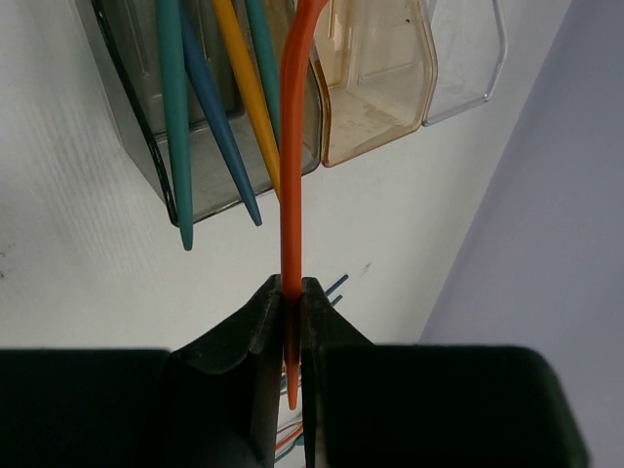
<question>Please report the distance between the lens and point (x=97, y=303).</question>
<answer>I'd estimate 0.233 m.</answer>
<question>How far away from the viewer does point (x=26, y=171) sit?</question>
<answer>The depth is 0.167 m.</answer>
<question>Estimate the distance from the camera to point (x=347, y=266).</question>
<answer>Maybe 0.423 m.</answer>
